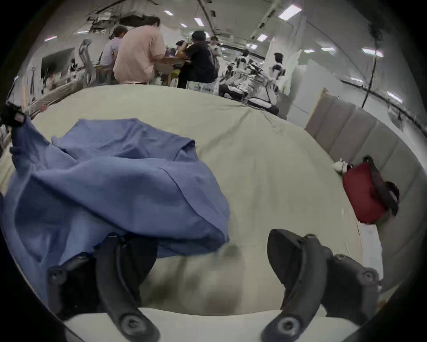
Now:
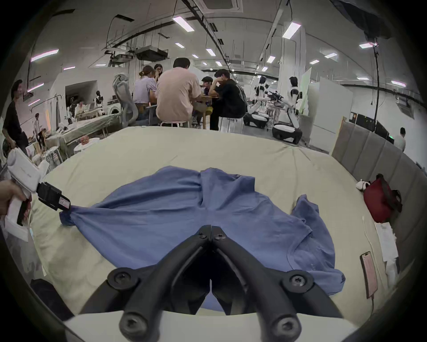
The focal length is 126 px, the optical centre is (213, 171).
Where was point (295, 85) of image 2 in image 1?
[279, 61]
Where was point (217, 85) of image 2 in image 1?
[187, 46]
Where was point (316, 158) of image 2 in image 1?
[280, 123]
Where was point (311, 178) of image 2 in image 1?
[258, 133]
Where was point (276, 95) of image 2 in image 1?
[257, 69]
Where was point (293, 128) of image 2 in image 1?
[270, 104]
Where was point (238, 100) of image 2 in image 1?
[208, 63]
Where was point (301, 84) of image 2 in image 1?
[287, 64]
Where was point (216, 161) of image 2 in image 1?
[125, 105]
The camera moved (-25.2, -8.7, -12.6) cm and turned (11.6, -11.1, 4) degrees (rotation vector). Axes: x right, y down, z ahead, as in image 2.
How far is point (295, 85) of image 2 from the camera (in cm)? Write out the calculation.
Match in image 1: (279, 61)
Lens distortion: too large to triangulate
Estimated depth ≈ 197.0 cm
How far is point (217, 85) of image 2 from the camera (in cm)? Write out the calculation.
Match in image 1: (187, 46)
Lens distortion: too large to triangulate
Estimated depth ≈ 155.5 cm
